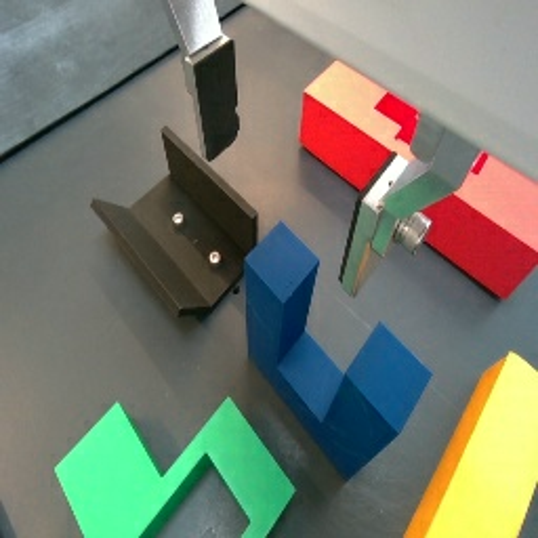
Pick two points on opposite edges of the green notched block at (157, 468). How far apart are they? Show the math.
Physical span ≈ 13.5 cm
Edge pixels: (57, 468), (278, 468)
Span in pixels = 278 − 57 = 221 px
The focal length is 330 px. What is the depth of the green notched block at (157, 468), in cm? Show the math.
Distance = focal length × physical span / span in pixels = 330 × 13.5 / 221 = 20.2 cm
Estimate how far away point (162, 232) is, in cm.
30.6
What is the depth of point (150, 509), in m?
0.190
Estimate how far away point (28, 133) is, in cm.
36.3
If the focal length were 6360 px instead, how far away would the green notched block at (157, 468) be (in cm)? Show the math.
Distance = focal length × physical span / span in pixels = 6360 × 13.5 / 221 = 388.5 cm
